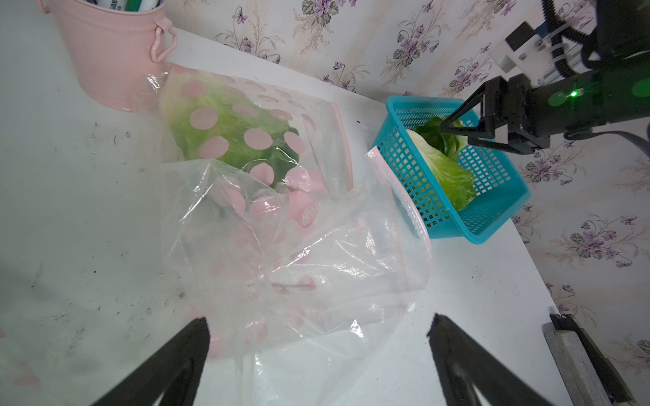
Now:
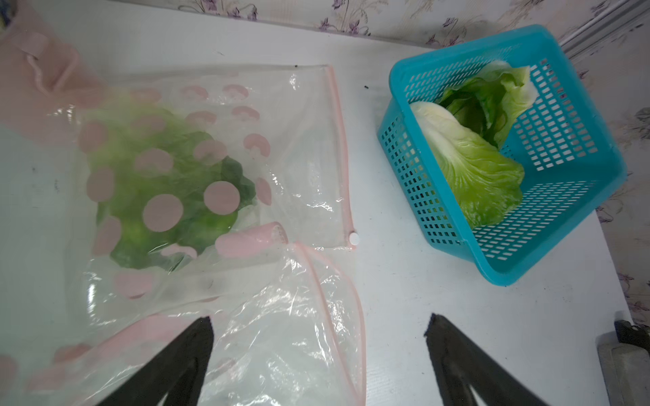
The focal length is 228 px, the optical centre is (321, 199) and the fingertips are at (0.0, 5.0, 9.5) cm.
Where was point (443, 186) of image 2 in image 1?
[431, 176]
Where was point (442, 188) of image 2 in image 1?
[431, 177]
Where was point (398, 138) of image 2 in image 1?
[390, 146]
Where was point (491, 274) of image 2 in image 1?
[469, 234]
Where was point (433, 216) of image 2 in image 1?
[425, 202]
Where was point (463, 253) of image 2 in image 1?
[449, 227]
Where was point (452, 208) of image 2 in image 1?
[439, 190]
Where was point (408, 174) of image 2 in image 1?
[403, 170]
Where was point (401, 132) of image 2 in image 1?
[395, 140]
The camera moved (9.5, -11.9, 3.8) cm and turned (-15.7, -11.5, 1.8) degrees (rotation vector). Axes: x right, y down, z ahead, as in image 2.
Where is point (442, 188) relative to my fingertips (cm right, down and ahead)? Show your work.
Match in image 1: (431, 177)
Lens distortion: small
With the camera's turn undone = (431, 177) rotated by (15.7, 11.5, -1.8) degrees = (504, 97)
Parallax in y = 97 - 188 = -91 px
Pixels from centre = 97 - 199 = -102 px
Depth = (focal length · move down - pixels from centre · move ahead) / parallax = (228 · (-11.9) - (-102) · 3.8) / (-91) = (-2713.2 - (-387.6)) / (-91) = -2325.6 / (-91) = 25.6 cm
Right of the camera ≈ 13.8 cm
Down from the camera ≈ -1.2 cm
From the fingertips = (right, down, depth) - fingertips = (13.8, -1.2, 25.6) - (0.0, 5.0, 9.5) = (13.8, -6.2, 16.1) cm
Between the fingers? no
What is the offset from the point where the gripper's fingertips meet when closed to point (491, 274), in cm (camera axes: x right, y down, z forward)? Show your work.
Match in image 1: (469, 234)
Lens distortion: small
With the camera's turn undone = (469, 234) rotated by (15.7, 11.5, -1.8) degrees = (545, 165)
Parallax in y = 165 - 274 = -109 px
Pixels from centre = 165 - 199 = -34 px
Depth = (focal length · move down - pixels from centre · move ahead) / parallax = (228 · (-11.9) - (-34) · 3.8) / (-109) = (-2713.2 - (-129.2)) / (-109) = -2584 / (-109) = 23.7 cm
Right of the camera ≈ 17.8 cm
Down from the camera ≈ 7.3 cm
From the fingertips = (right, down, depth) - fingertips = (17.8, 7.3, 23.7) - (0.0, 5.0, 9.5) = (17.8, 2.3, 14.2) cm
Between the fingers? no
